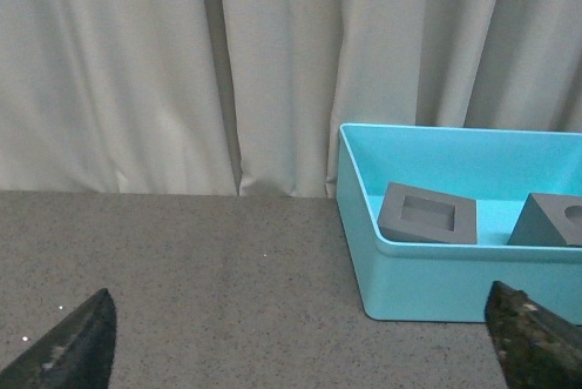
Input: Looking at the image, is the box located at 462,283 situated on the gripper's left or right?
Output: right
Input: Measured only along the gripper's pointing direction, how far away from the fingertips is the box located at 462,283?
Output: 249 millimeters
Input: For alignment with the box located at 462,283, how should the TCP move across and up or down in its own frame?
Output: 179 millimeters to the right, 195 millimeters down
